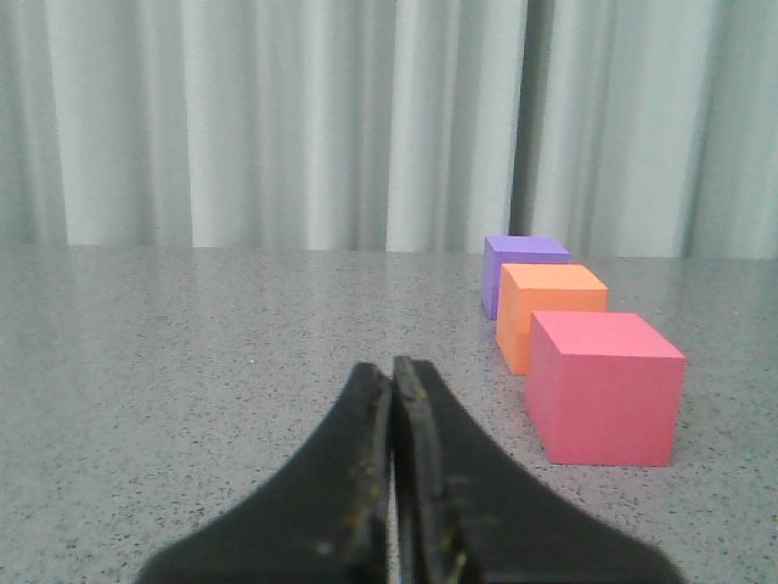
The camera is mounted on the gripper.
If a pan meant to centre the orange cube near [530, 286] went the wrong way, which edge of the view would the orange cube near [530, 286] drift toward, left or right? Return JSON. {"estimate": "right"}
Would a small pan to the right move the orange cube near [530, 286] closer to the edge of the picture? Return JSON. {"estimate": "no"}
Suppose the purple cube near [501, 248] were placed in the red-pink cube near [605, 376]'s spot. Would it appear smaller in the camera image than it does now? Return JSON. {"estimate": "no"}
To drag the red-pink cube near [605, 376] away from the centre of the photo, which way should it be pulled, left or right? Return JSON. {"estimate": "right"}
